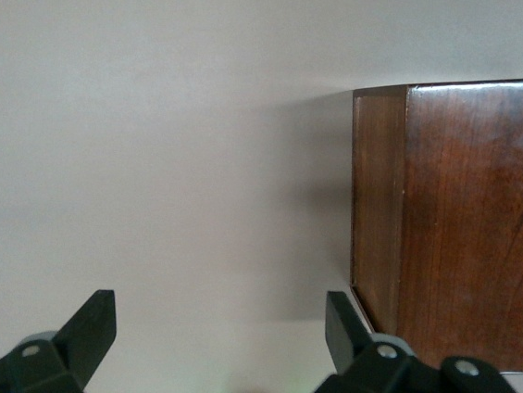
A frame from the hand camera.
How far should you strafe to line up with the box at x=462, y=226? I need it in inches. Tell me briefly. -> It's 9.9 in to the right.
